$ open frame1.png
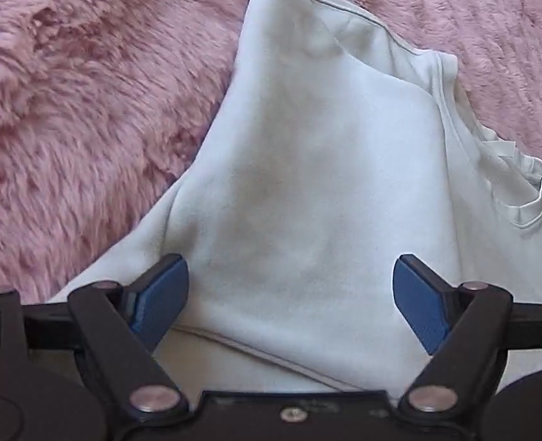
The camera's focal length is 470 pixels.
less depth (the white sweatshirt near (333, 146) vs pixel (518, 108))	The white sweatshirt near (333, 146).
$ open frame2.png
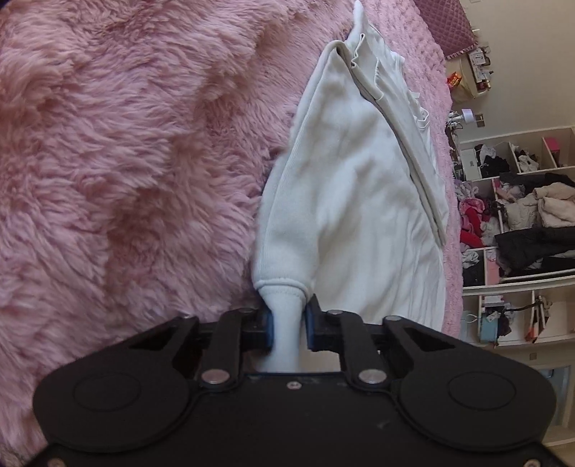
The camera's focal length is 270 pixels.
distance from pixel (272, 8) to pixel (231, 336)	21.7 cm.
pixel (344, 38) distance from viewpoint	26.9 cm.
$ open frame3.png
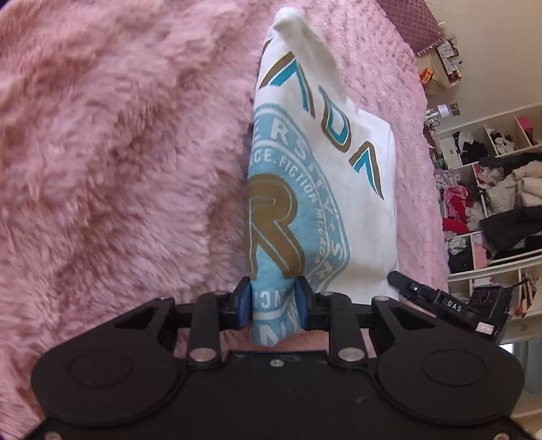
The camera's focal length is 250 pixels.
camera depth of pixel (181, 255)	11.5 cm.
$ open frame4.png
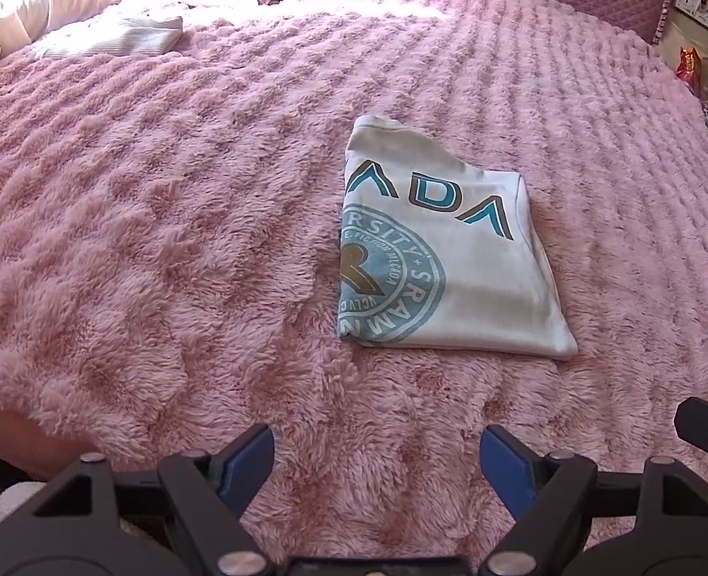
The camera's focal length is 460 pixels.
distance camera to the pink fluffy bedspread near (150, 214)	45.8 cm.
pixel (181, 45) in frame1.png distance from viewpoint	18.1 cm.
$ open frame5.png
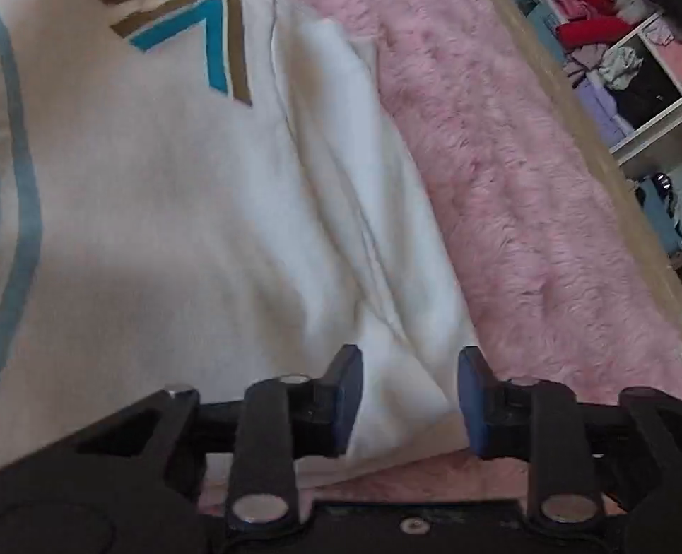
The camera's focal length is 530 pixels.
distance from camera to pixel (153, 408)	9.1 cm.
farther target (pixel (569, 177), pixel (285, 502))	Pixel (569, 177).
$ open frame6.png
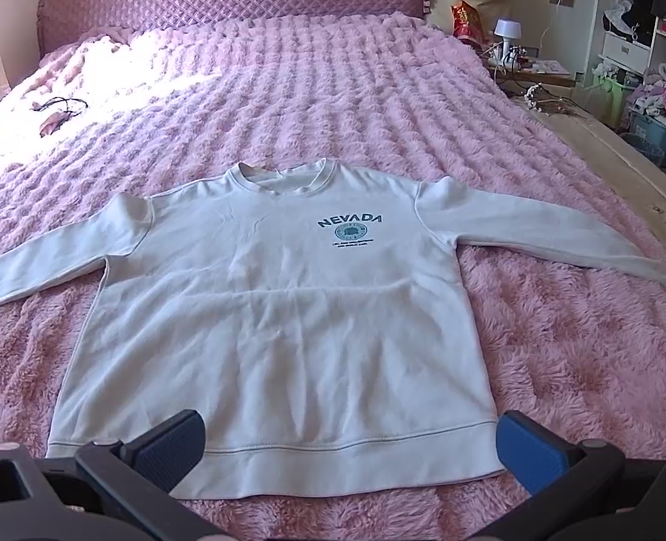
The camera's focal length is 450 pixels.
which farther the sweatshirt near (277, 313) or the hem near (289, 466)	The sweatshirt.
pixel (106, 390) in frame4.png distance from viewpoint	32.3 cm.
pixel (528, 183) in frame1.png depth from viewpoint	35.8 cm.
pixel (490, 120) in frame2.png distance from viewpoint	194.5 cm.
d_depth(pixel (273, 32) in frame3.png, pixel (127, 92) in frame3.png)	11.8 cm.
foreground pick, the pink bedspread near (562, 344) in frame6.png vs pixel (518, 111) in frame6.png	The pink bedspread near (562, 344) in frame6.png.
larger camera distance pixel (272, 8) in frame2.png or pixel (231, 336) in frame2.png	Pixel (272, 8) in frame2.png.
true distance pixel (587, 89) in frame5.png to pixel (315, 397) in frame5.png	200.5 cm.
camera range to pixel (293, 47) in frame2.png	18.2 cm.
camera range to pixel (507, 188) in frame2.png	191.3 cm.
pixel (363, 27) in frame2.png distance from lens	31.8 cm.
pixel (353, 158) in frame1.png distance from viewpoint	22.1 cm.
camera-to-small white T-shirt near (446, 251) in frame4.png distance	49.2 cm.
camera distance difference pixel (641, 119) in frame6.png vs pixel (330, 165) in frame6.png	106.8 cm.
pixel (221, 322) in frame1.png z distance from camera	15.3 cm.
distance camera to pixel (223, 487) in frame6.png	34.1 cm.
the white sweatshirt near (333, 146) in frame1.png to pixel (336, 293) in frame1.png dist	7.1 cm.
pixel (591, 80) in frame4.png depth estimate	120.1 cm.
